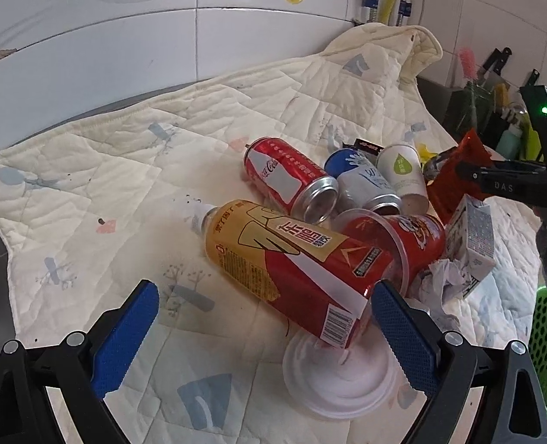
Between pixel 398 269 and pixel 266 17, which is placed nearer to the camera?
pixel 398 269

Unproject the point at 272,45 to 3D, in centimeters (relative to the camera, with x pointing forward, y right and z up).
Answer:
(35.8, 0.0, 27.9)

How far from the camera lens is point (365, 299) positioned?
14.0 cm

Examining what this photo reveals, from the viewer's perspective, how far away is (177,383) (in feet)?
0.536

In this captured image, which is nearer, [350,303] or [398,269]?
[350,303]

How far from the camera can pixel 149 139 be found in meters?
0.286

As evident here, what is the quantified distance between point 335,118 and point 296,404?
0.401m

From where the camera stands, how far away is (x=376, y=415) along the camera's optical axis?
15.3cm

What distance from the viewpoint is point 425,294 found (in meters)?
0.159

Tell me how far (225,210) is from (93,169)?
0.185 m

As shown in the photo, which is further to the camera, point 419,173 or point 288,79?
point 288,79

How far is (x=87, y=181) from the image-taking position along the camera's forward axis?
0.848ft

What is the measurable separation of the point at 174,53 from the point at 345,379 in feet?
1.274

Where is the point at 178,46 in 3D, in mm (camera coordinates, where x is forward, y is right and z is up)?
(270, -120, 222)

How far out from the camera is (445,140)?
463 mm

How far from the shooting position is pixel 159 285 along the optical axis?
0.223 m

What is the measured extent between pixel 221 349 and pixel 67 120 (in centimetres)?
29.5

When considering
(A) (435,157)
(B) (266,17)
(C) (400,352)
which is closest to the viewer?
(C) (400,352)

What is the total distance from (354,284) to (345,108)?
1.148 feet

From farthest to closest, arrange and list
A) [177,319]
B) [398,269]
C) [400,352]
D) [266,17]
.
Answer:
1. [266,17]
2. [177,319]
3. [398,269]
4. [400,352]

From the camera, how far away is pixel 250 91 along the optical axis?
1.143 ft

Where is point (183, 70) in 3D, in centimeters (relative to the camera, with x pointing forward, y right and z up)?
(29.7, -11.9, 19.9)

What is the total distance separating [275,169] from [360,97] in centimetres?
24.0
